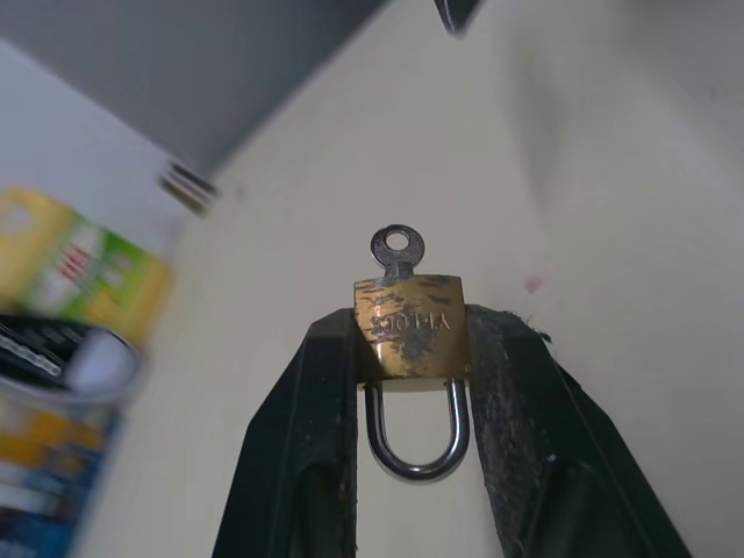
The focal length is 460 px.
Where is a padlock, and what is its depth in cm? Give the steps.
Pixel: (412, 319)
Edges: (408, 226), (417, 480)
Size in pixels = sqrt((417 - 408)**2 + (480 - 226)**2) = 254 px
Physical size ~ 5.4 cm
Depth = focal length * physical size / size in pixels = 460 * 5.4 / 254 = 9.8 cm
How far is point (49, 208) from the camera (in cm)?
49.5
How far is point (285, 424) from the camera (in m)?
0.065
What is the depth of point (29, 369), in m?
0.433
